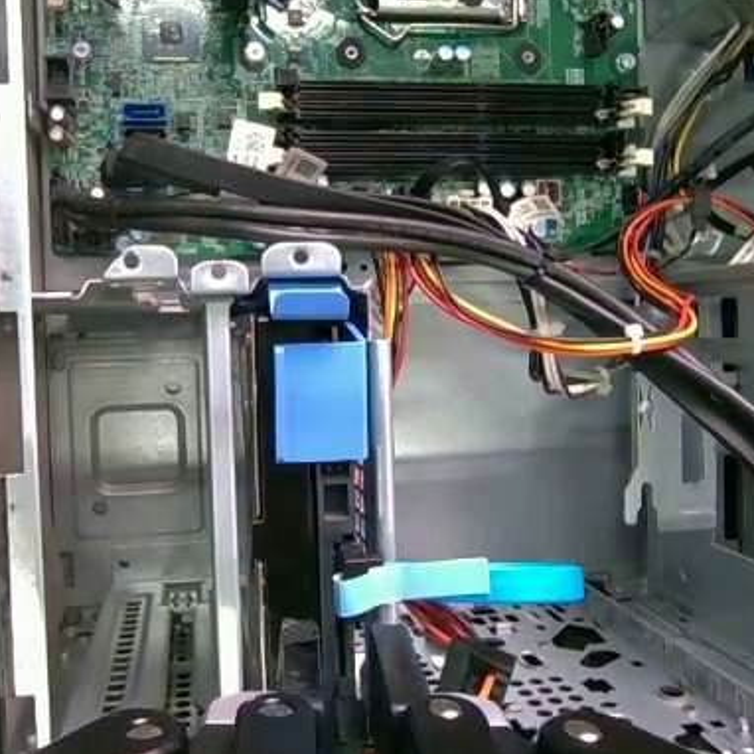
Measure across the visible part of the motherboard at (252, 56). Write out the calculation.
True size: about 24.4 cm
Edge pixels: (42, 56), (636, 56)
Size in the image = 636 - 42 = 594 px
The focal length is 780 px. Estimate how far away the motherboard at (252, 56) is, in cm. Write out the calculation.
Distance = focal length * true size / size in the image = 780 * 24.4 / 594 = 32.0 cm
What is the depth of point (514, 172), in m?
0.322
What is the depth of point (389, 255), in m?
0.260
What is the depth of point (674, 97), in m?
0.345
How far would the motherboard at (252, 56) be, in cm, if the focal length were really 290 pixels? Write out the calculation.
Distance = focal length * true size / size in the image = 290 * 24.4 / 594 = 11.9 cm
